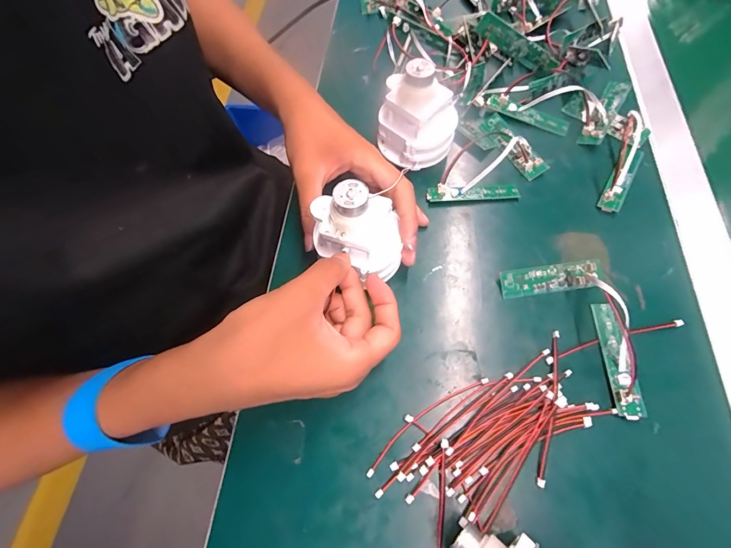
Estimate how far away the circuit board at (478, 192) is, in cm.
33.7
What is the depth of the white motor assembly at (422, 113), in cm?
32.4
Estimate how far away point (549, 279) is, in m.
0.290
